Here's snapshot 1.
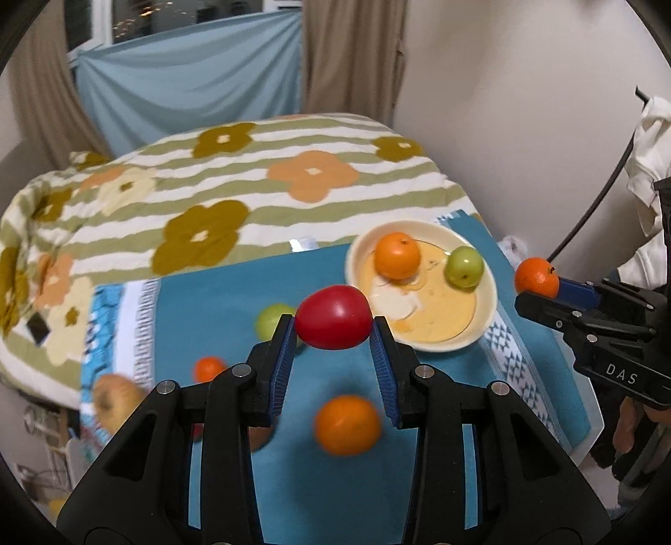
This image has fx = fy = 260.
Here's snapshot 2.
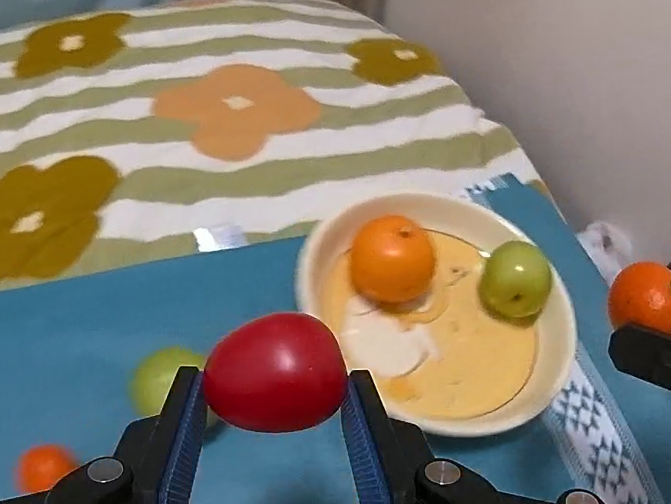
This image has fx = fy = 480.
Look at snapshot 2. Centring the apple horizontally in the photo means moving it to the left.
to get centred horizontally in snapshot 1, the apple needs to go left.
